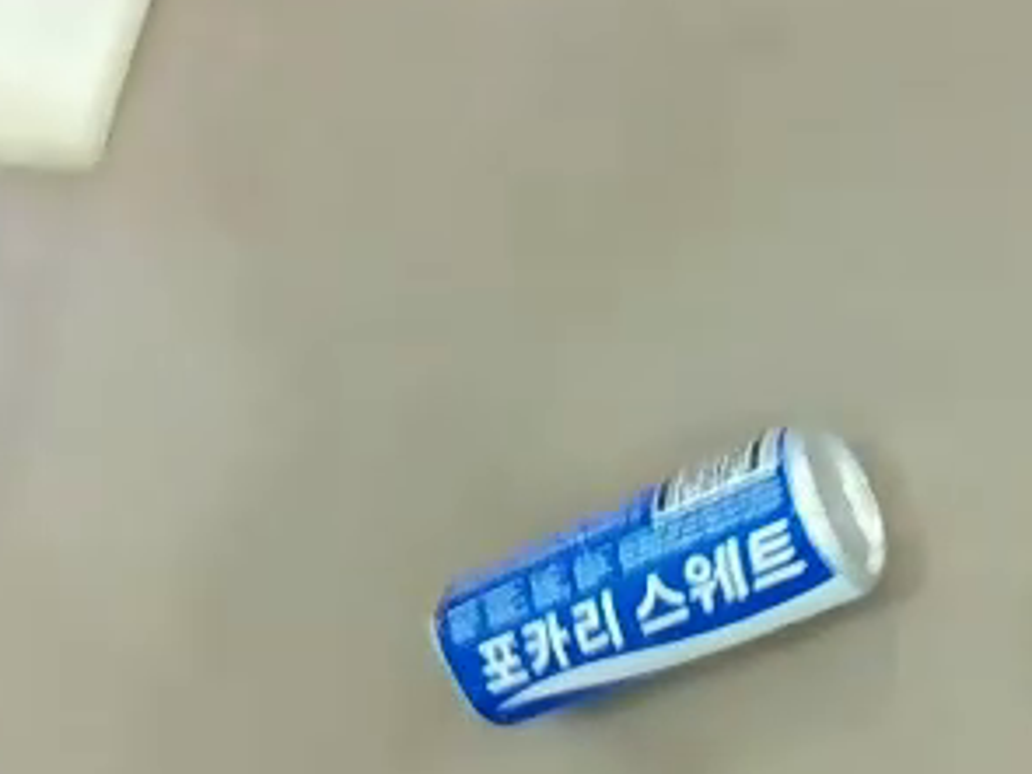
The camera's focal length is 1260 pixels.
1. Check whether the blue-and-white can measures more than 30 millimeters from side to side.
yes
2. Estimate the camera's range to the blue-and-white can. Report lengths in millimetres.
The camera is 331 millimeters from the blue-and-white can.
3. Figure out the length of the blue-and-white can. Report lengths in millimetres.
around 139 millimeters
